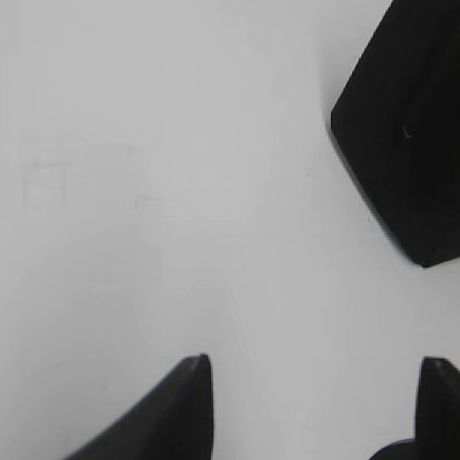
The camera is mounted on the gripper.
the move, not forward, that aims the claw at the bag at (448, 135)?

right 3.3 inches, then up 0.8 inches

Along the approach axis only, how far from the fingertips to the bag at (448, 135)?

9.5 inches

